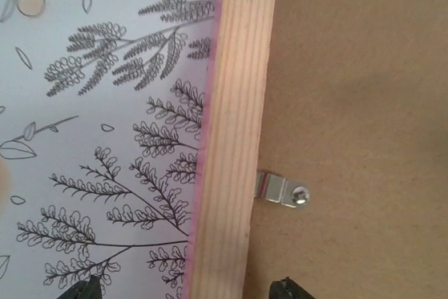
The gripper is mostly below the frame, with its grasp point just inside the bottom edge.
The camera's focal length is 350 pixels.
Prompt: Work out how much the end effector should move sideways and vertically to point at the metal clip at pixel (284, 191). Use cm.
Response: right: 3.0 cm, up: 2.1 cm

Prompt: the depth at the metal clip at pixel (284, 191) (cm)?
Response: 10.6 cm

